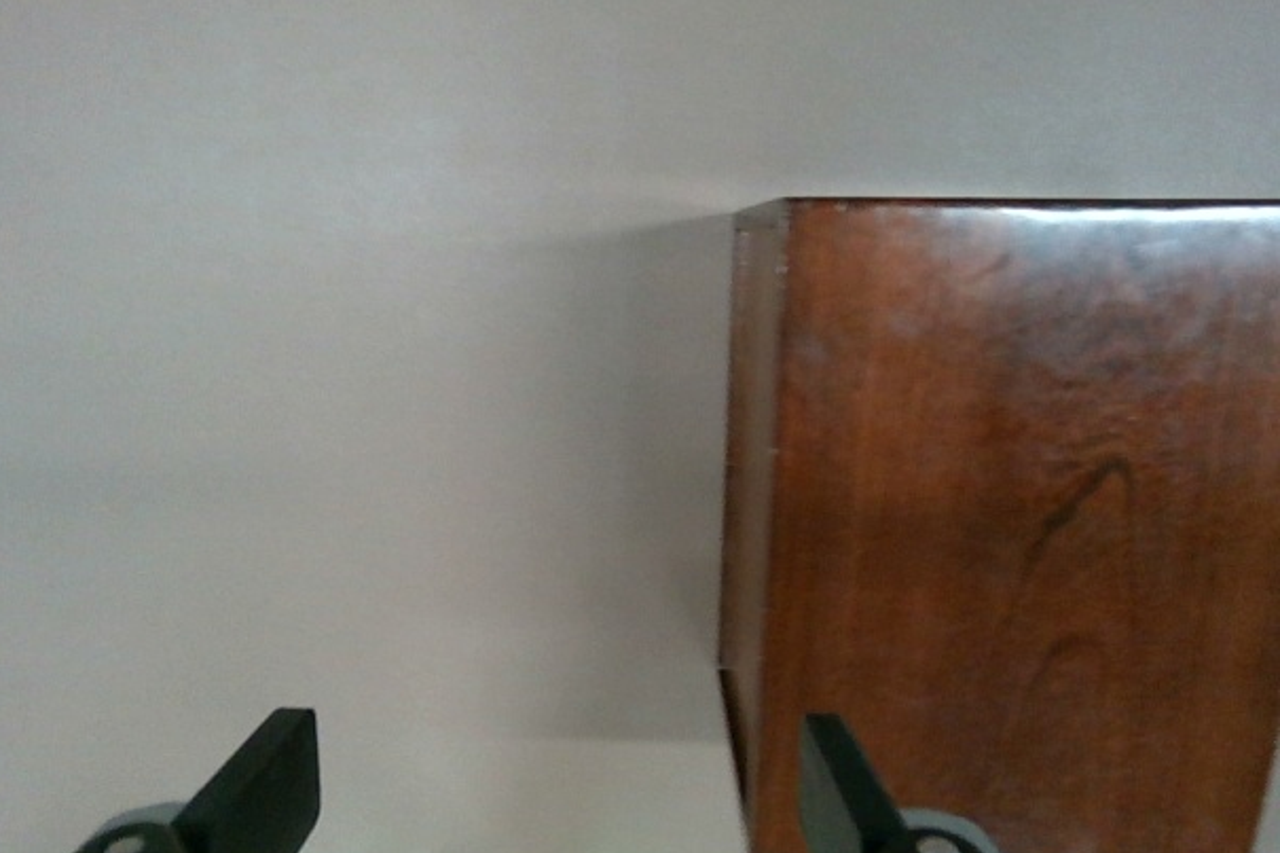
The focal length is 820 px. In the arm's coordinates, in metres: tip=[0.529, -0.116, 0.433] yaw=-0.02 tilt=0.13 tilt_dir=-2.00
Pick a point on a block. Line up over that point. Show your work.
Block: pixel (1006, 456)
Where the gripper would land: (625, 408)
Offset right in the picture ≈ 0.182 m
Offset up in the picture ≈ 0.010 m (measured in the arm's xy plane; from this camera angle, the point appears below the landing spot)
Picture right, in the arm's axes = (cos(yaw), sin(yaw)) = (cos(-0.02), sin(-0.02)) = (1.000, -0.020)
Picture up, in the arm's axes = (-sin(yaw), cos(yaw)) = (0.020, 1.000)
Move = offset right × picture right + offset up × picture up = 0.182 × (1.000, -0.020) + 0.010 × (0.020, 1.000) = (0.182, 0.006) m
New position = tip + move = (0.529, -0.116) + (0.182, 0.006) = (0.711, -0.110) m
Distance to move = √(0.182² + 0.006²) = 0.182 m
Lined up before the move (within 0.02 m)? 0.182 ≥ 0.02, so no
